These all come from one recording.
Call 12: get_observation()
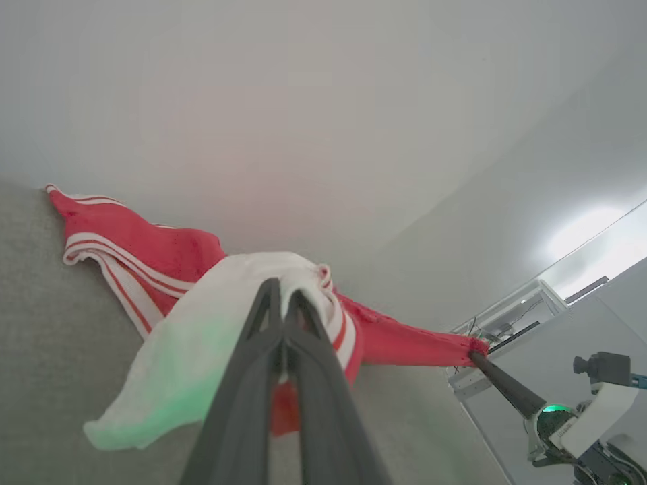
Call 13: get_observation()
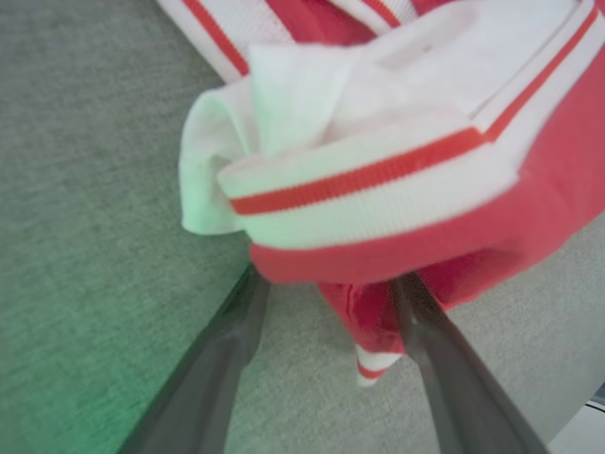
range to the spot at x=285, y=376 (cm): 10.0
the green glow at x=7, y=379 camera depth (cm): 8.0
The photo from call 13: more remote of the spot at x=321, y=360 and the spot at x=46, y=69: spot at x=321, y=360
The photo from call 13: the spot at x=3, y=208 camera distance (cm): 7.6
